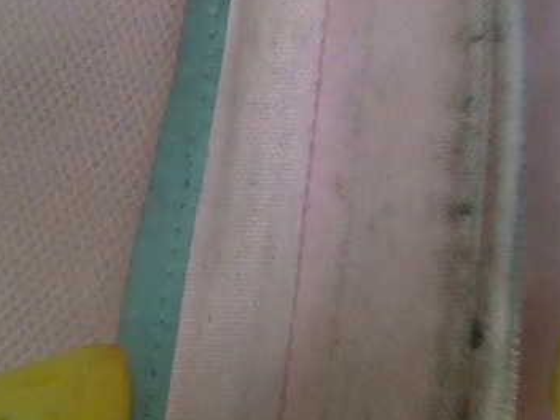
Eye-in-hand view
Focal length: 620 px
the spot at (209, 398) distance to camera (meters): 0.106
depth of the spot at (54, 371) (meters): 0.087
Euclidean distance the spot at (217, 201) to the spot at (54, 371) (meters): 0.038
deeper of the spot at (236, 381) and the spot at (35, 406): spot at (236, 381)
